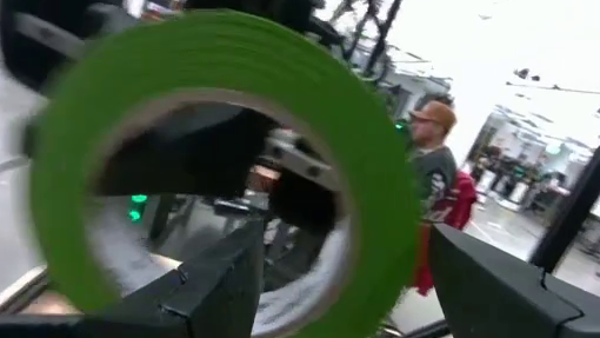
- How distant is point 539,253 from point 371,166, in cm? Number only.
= 62.9
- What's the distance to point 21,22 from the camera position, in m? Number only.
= 0.183
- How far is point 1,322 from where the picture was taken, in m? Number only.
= 0.034
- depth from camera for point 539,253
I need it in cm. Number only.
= 59.4
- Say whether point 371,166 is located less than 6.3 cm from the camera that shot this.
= No.
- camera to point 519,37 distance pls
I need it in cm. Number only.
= 399.1
